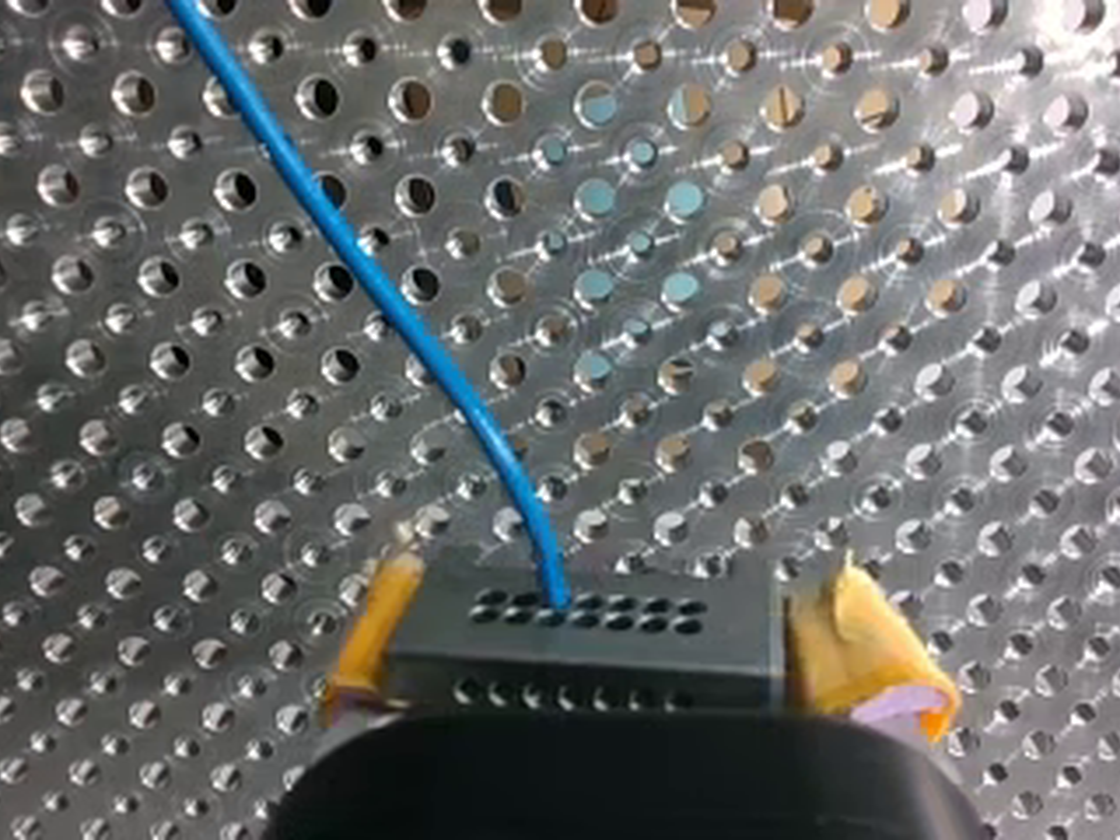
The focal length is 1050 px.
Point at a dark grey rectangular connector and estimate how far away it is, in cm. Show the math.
Pixel: (659, 642)
Edges: (397, 636), (782, 636)
Apparent size = 782 − 397 = 385 px
Physical size ≈ 4.1 cm
Depth = focal length × physical size / apparent size = 1050 × 4.1 / 385 = 11.2 cm
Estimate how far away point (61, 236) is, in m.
0.243
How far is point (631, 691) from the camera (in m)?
0.108
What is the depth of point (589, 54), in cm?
22.6
